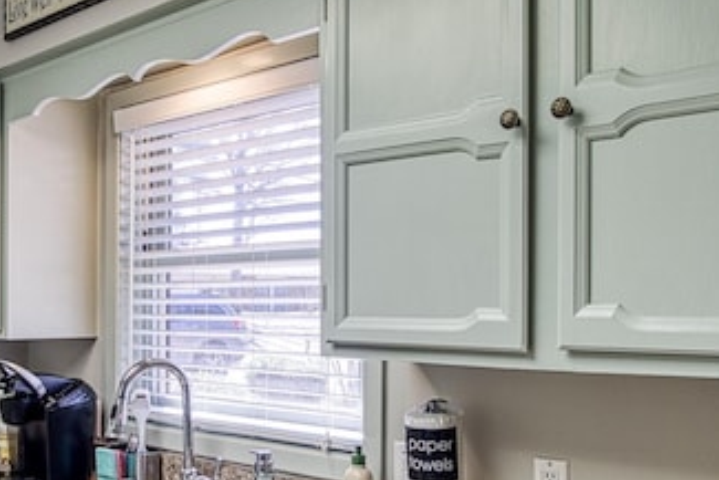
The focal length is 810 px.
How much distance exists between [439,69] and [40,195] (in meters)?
1.57

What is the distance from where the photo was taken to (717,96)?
115 centimetres

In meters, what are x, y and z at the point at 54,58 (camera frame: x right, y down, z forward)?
(-0.86, -0.50, 2.29)

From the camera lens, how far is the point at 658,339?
1.17m

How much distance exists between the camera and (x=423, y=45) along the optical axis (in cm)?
148

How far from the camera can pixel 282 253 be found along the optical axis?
86.1 inches

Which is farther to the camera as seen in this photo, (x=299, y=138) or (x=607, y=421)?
(x=299, y=138)

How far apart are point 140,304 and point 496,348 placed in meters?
1.56

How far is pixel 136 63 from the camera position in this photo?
2.04 meters

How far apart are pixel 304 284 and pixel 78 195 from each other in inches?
37.6

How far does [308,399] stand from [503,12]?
112 cm

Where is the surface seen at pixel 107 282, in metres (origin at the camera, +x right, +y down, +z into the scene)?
(-0.84, 0.14, 2.66)

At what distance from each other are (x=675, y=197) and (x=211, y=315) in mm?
1520

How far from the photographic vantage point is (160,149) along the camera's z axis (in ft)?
8.38

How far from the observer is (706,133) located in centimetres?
116

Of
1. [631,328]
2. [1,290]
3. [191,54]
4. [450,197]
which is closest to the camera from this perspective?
[631,328]

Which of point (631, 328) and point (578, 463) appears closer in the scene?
point (631, 328)

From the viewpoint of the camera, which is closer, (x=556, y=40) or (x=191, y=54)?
(x=556, y=40)

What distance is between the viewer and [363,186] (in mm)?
1535

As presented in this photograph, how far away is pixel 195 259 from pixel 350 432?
2.55 ft

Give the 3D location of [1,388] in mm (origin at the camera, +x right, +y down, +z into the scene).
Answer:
(-1082, 447, 2364)

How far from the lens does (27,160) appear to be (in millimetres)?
2491

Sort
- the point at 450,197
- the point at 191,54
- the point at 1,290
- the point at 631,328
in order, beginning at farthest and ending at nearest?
1. the point at 1,290
2. the point at 191,54
3. the point at 450,197
4. the point at 631,328
